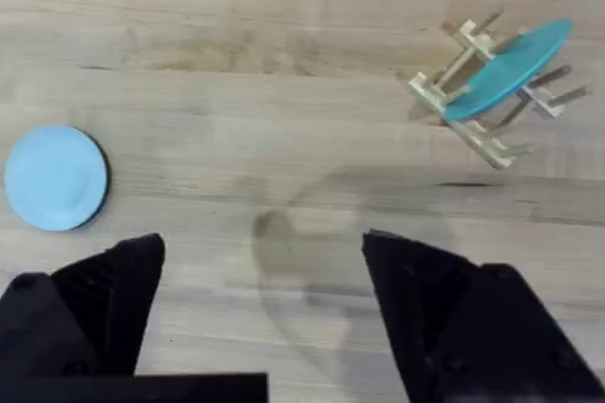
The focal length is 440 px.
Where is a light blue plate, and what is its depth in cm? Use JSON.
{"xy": [55, 175], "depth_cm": 47.5}
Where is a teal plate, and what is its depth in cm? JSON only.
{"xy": [507, 70], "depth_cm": 36.5}
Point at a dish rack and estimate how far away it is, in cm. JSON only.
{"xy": [490, 146], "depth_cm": 42.9}
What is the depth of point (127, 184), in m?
0.47
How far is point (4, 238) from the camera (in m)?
0.49
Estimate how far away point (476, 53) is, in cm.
43.5
